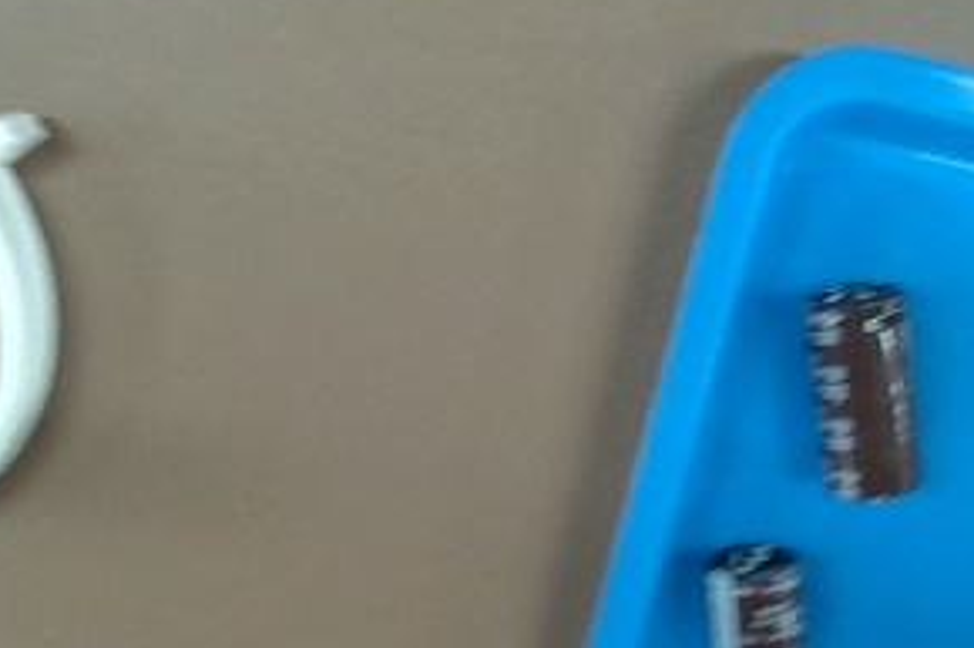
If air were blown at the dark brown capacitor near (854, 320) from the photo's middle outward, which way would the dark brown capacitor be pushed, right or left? right
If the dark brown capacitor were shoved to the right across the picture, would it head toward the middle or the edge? the edge
